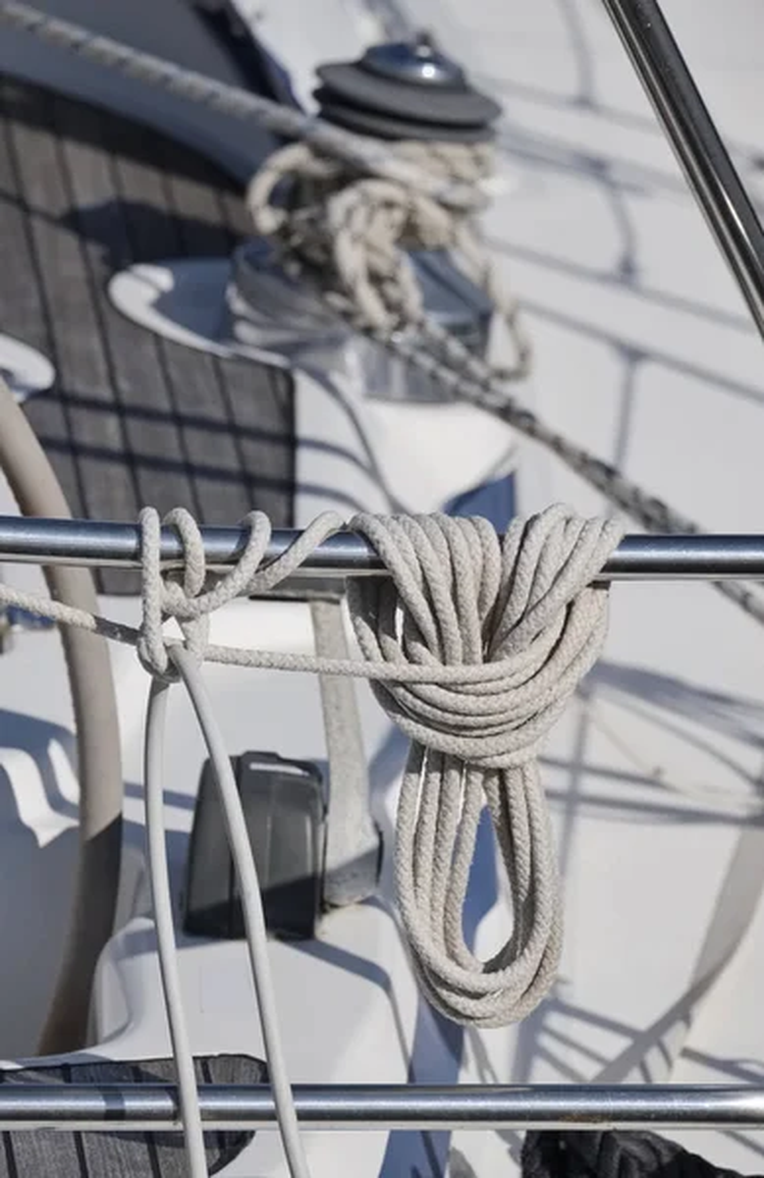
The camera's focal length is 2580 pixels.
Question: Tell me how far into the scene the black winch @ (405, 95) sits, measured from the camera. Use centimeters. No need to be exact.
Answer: 204 cm.

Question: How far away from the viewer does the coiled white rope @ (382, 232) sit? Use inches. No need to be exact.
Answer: 79 in.

